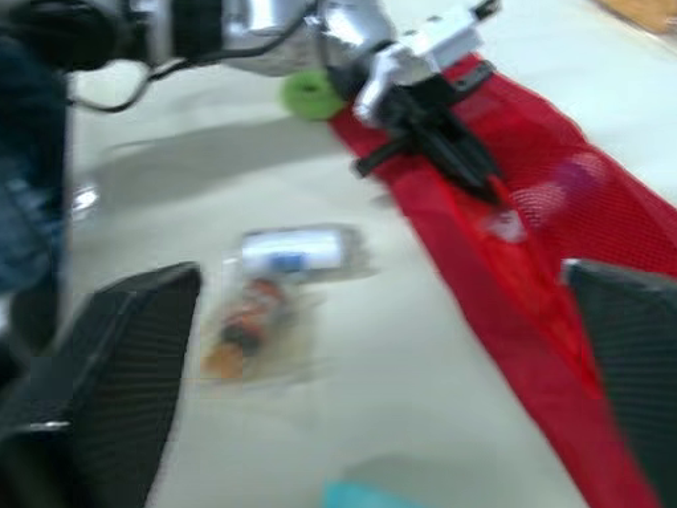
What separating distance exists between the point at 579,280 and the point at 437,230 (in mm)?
251

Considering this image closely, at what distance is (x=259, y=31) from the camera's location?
0.369m

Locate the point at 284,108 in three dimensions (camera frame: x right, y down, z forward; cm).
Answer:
(-5.1, -13.6, 48.0)

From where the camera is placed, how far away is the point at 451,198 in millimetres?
353

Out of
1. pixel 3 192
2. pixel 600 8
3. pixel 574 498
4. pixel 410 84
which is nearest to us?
pixel 574 498

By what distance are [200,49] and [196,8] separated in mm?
28

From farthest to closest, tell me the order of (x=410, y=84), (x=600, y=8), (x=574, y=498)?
1. (x=600, y=8)
2. (x=410, y=84)
3. (x=574, y=498)

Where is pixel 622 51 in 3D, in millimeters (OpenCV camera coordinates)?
(296, -212, 541)

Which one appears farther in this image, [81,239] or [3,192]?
[3,192]

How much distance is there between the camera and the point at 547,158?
0.385m

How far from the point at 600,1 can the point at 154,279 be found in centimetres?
68.4

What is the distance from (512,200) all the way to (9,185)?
846mm

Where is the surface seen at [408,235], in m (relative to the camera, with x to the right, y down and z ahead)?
(0.051, -0.014, 0.379)

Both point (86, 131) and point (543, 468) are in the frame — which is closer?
point (543, 468)

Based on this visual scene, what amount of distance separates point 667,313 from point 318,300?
0.271 m

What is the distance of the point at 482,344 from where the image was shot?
0.306 m

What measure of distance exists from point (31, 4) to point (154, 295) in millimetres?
344

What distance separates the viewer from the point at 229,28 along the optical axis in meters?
0.369

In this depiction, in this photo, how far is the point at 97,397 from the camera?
0.197 feet

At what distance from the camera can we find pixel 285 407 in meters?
0.285

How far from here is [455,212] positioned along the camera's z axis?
1.138 ft

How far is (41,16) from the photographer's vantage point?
32.9cm

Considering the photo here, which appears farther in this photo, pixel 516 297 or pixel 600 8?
pixel 600 8
